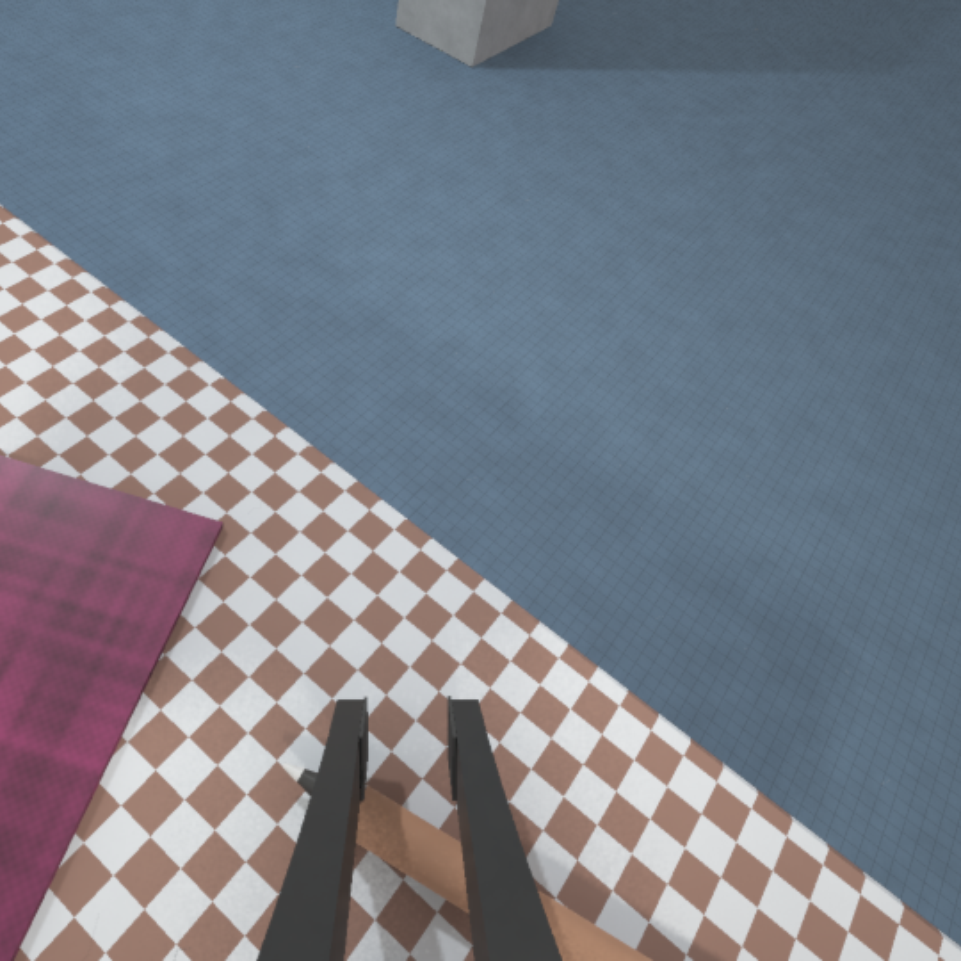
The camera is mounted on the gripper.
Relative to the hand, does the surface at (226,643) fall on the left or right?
left
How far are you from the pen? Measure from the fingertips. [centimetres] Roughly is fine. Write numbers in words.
three centimetres
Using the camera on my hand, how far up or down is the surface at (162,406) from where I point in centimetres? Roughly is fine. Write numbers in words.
seven centimetres up
